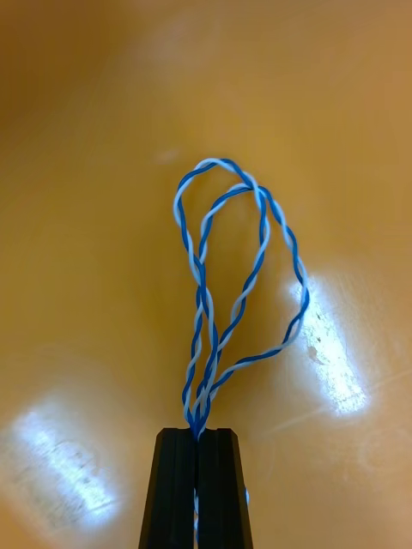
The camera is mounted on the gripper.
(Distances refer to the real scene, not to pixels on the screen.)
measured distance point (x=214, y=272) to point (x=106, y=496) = 96 millimetres
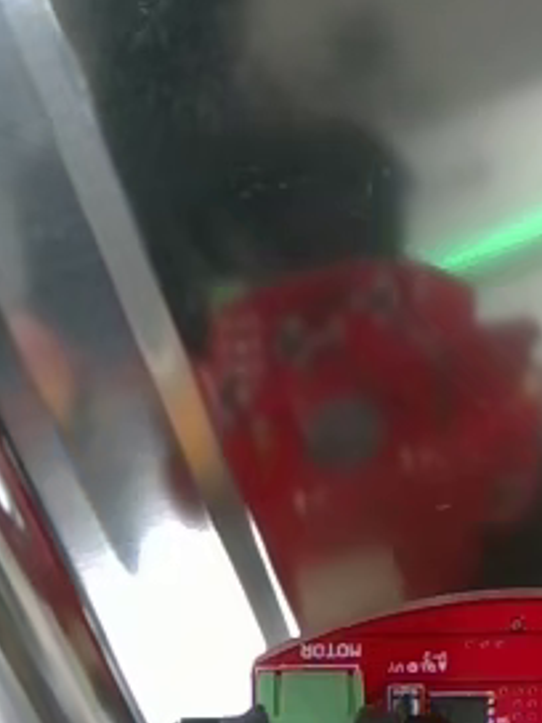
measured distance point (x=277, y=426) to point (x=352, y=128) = 45 millimetres
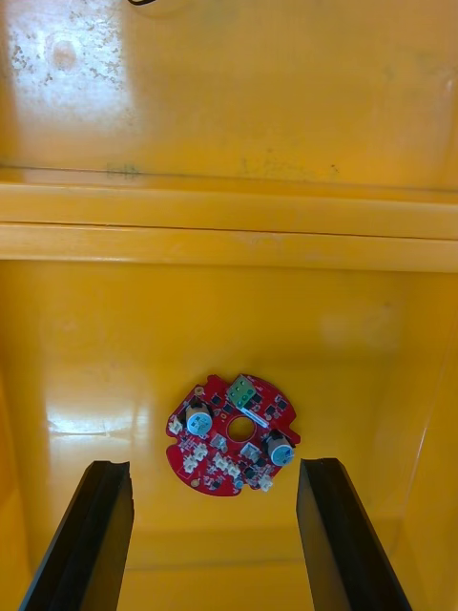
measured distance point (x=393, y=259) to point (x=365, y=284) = 75 millimetres
